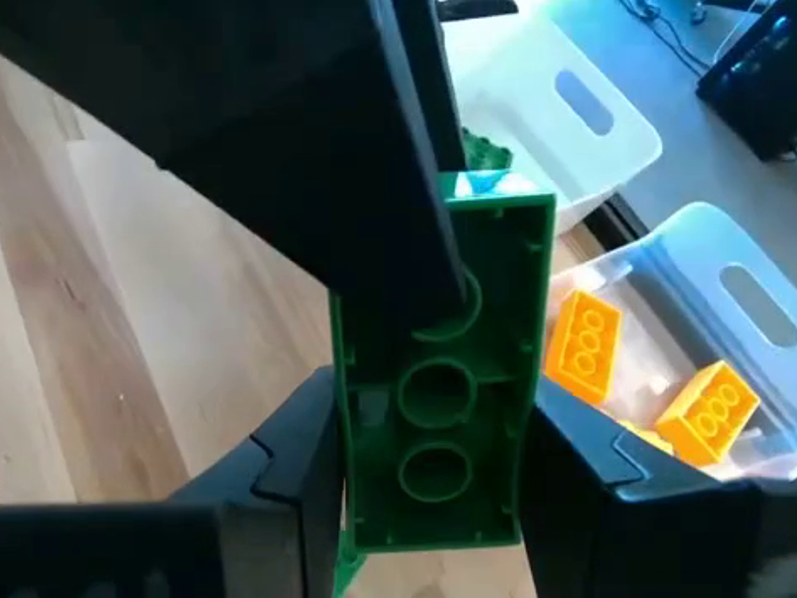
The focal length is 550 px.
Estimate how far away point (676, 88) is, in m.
2.44
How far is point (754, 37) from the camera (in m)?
2.32
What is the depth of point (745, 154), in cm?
231.8
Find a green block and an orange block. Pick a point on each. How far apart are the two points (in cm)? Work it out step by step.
Green block: at (437, 384), depth ≈ 8.8 cm
Orange block: at (703, 420), depth ≈ 32.3 cm
Gap in the image plane ≈ 19.9 cm
Depth gap = 32.3 - 8.8 = 23.5 cm
Distance = sqrt(gap in the image plane^2 + depth gap^2) = sqrt(19.9^2 + 23.5^2) = 30.8 cm
